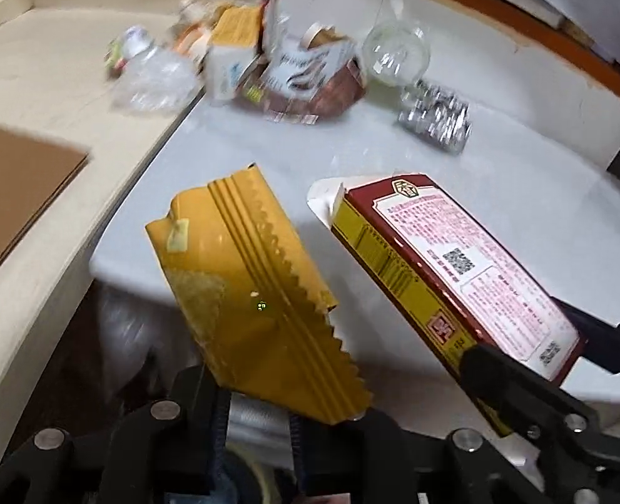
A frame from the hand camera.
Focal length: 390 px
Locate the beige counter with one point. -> (20, 77)
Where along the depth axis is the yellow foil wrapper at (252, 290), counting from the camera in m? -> Around 0.08 metres.
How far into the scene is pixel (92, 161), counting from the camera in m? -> Around 0.23 metres.
